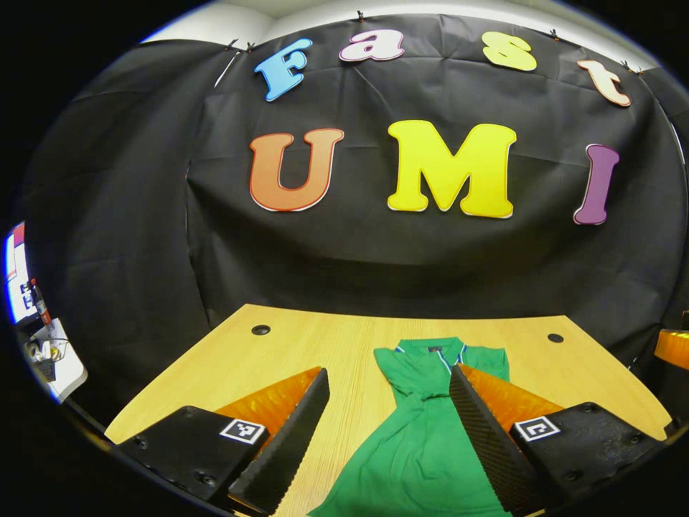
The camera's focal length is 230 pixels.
The distance between the lens and the spot at pixel (258,362) is 44.8 centimeters.
From the camera, the spot at pixel (512,251) is more distant than the spot at pixel (406,422) by 23.4 centimeters.
Measured point to point, the spot at pixel (375,246) and the spot at pixel (512,251) are 39.0 centimeters apart.
Taking depth into account, the spot at pixel (295,288) and the spot at pixel (338,166) are 43.5 centimeters apart.
From the lens, the spot at pixel (235,331) is about 55.7 centimeters away.
The real-world distance between the spot at pixel (235,331) and the spot at pixel (406,422) is approximately 49.1 centimeters.
Checking the spot at pixel (295,288) against the spot at pixel (338,166), the farther from the camera turns out to be the spot at pixel (295,288).
Looking through the camera, the spot at pixel (375,246) is about 61.7 centimeters away.
